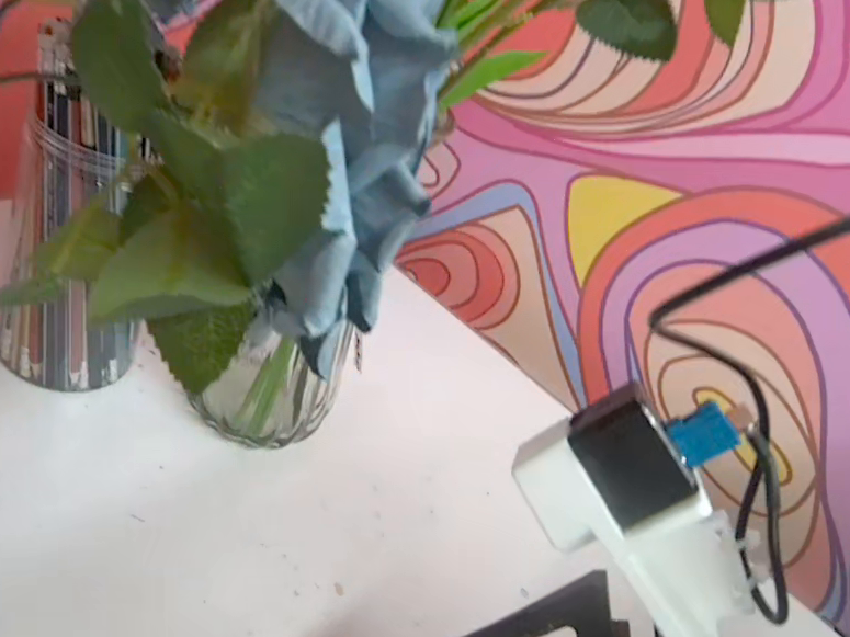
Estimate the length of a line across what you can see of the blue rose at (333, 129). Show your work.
True size ≈ 2.9 cm
Edge pixels: (267, 119), (427, 144)
Size in the image = √((427 - 267)² + (144 - 119)²) = 162 px
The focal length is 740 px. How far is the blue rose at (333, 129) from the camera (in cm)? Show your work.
Depth = focal length × true size / size in the image = 740 × 2.9 / 162 = 13.2 cm
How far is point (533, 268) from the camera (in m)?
0.711
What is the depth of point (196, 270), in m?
0.144
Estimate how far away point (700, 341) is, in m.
0.627
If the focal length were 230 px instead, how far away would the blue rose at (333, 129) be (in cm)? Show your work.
Depth = focal length × true size / size in the image = 230 × 2.9 / 162 = 4.1 cm
